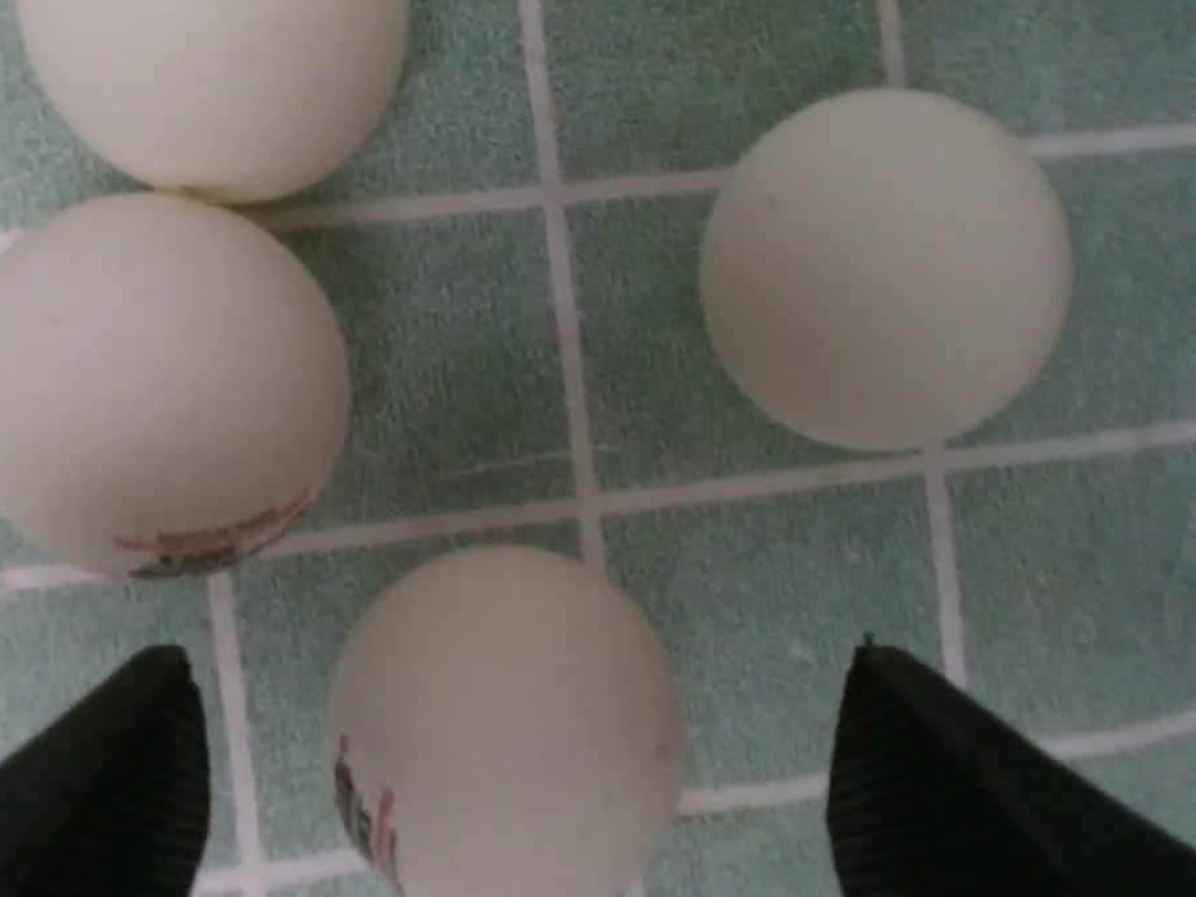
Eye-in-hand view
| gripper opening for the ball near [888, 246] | 0.040 m. |
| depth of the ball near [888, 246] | 0.126 m. |
